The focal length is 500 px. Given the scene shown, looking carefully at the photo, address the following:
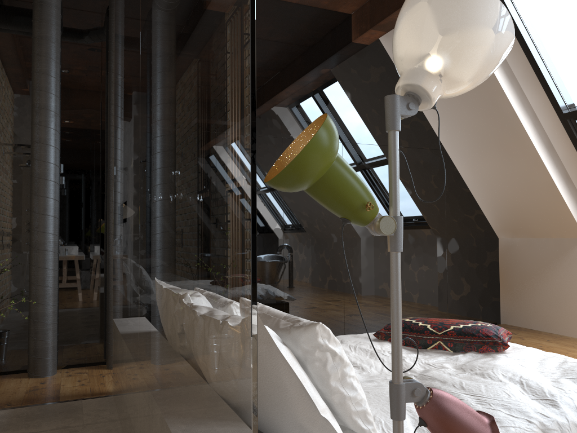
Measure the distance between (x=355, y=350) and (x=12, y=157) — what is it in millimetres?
3057

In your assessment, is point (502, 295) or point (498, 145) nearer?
point (498, 145)

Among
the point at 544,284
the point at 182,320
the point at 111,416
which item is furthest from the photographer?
the point at 544,284

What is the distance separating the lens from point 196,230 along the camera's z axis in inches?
44.2

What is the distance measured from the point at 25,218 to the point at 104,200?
61 centimetres

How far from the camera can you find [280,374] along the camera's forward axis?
138 centimetres

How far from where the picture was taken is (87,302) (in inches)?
162

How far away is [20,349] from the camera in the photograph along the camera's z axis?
12.8 ft

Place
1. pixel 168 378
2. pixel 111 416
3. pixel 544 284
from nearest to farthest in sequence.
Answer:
pixel 168 378, pixel 111 416, pixel 544 284

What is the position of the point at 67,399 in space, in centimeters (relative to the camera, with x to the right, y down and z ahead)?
(-142, 118, 322)

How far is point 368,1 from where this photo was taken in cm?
495

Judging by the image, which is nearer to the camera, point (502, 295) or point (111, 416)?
point (111, 416)

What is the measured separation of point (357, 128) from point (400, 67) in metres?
4.18

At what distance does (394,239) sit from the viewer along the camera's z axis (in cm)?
103

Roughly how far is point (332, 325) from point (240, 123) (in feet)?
14.4

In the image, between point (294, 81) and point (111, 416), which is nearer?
point (111, 416)

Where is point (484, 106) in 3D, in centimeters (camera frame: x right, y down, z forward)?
(191, -106, 485)

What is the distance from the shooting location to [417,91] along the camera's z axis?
1053mm

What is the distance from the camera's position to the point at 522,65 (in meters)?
4.51

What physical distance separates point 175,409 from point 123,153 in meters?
1.79

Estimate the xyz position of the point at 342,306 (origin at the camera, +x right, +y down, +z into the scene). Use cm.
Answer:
(54, 91, 505)

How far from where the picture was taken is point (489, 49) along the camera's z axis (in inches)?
40.6

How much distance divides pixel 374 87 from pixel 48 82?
3.15 m
